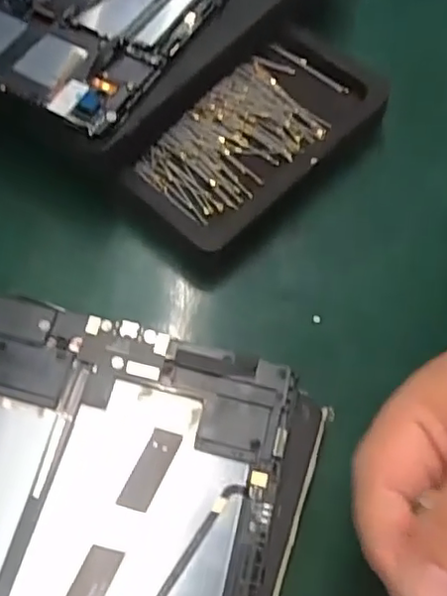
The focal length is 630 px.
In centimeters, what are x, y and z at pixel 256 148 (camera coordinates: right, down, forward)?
(1.7, -8.1, 34.3)

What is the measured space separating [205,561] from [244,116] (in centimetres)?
22.8

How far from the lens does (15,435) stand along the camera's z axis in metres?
0.251

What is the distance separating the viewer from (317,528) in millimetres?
272

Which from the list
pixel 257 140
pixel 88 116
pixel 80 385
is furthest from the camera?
pixel 257 140

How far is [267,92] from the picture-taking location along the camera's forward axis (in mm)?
358

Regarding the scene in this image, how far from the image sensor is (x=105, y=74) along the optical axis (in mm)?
314

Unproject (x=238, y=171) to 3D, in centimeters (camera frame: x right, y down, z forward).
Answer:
(0.7, -6.7, 33.6)

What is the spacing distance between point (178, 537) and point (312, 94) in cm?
25.4

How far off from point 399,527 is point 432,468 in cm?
2.0

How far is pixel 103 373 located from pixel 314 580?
0.397 feet

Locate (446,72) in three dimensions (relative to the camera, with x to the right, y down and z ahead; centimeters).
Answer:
(14.0, -14.2, 40.9)

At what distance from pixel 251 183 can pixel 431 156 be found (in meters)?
0.113

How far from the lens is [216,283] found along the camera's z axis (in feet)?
1.050

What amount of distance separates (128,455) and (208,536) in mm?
44

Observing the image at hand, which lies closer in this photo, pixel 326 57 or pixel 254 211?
pixel 254 211

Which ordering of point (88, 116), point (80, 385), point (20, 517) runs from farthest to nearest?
point (88, 116) > point (80, 385) > point (20, 517)

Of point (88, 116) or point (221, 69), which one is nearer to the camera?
point (88, 116)

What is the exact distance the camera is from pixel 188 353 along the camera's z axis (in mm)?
271

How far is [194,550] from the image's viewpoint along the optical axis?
0.238 meters

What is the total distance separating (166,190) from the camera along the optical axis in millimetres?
327

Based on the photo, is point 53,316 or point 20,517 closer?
point 20,517

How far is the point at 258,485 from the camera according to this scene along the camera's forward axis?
250mm
